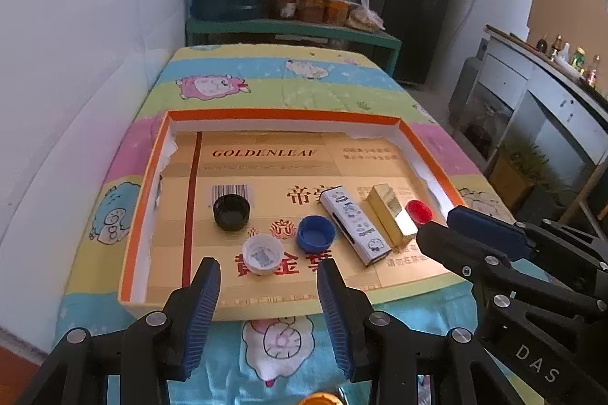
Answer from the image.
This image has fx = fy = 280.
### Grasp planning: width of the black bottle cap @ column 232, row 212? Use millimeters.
About 30 millimeters across.

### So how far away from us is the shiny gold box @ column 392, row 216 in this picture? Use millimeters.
233 millimeters from the camera.

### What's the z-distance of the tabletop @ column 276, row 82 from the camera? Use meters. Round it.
Somewhere near 0.46 meters.

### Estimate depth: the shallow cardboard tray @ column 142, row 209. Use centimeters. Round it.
I'd estimate 21 centimeters.

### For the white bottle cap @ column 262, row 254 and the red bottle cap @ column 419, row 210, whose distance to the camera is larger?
It would be the red bottle cap.

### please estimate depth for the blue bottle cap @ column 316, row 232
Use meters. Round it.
I'd say 0.23 meters.

